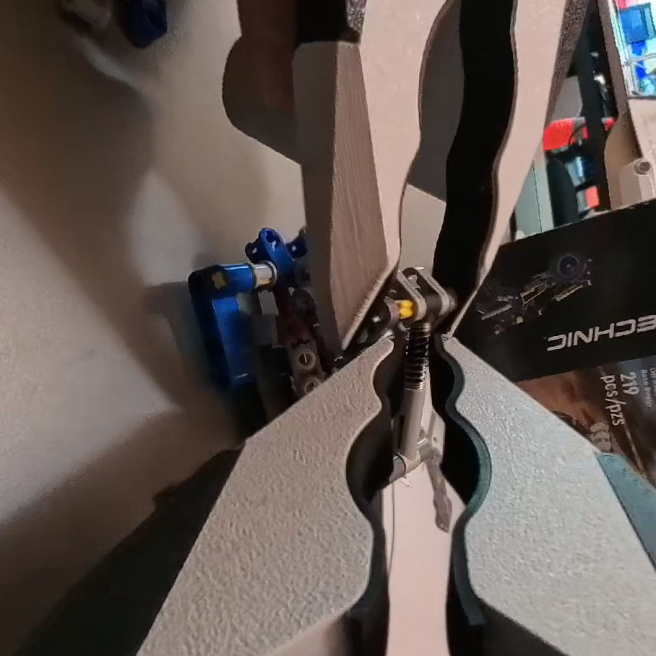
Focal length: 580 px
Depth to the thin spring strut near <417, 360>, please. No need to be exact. 133 mm
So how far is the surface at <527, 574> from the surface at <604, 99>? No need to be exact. 2124 mm
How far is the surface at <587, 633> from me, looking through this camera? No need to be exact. 60 mm
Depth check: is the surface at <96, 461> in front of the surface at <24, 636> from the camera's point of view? no
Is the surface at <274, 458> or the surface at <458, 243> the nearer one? the surface at <274, 458>
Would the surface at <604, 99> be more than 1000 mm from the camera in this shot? yes
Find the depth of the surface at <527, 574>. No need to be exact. 68 mm
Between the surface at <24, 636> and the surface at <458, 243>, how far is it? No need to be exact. 130 mm
